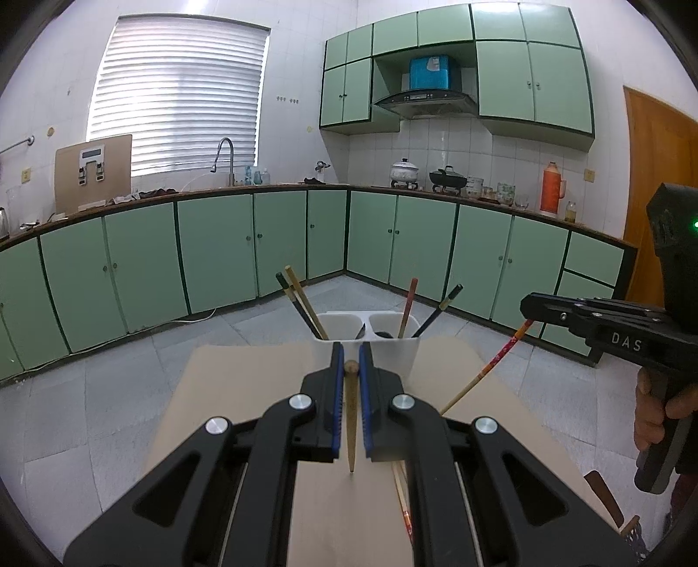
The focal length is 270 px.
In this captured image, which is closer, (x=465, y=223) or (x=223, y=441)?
(x=223, y=441)

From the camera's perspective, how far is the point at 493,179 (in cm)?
178.1

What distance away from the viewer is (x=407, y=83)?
1980 mm

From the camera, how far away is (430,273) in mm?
1819

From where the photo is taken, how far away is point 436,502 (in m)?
0.042

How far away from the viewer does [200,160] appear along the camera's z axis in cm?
164.2

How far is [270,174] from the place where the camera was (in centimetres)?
212.2

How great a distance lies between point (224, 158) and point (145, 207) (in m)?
0.924

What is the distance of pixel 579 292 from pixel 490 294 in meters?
0.590

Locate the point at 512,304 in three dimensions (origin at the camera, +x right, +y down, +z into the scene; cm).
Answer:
(100.4, 11.6, 144.8)

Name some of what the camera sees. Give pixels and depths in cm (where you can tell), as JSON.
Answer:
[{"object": "plain tan chopstick", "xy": [351, 418]}, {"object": "table", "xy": [244, 384], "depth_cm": 39.5}]

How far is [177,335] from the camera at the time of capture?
1310mm

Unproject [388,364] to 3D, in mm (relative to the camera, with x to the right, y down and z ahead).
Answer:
(52, 109, 358)

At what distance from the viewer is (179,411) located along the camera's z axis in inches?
12.37

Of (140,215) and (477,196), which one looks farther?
(477,196)

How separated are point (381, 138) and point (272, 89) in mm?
1168

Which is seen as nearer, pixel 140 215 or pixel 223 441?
pixel 223 441

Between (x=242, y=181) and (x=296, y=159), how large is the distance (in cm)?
59.2
